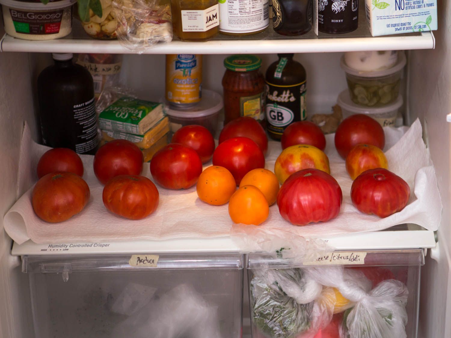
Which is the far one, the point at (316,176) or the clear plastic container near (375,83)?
The clear plastic container near (375,83).
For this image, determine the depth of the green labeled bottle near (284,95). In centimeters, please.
135.5 cm.
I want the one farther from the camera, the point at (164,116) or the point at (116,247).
The point at (164,116).
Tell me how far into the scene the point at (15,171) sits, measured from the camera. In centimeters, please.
119.6 cm.
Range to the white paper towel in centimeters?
119.9 cm.
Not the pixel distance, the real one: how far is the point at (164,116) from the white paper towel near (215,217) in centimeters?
24.9 cm.
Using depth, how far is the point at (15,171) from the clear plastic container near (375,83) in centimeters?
58.9 cm.
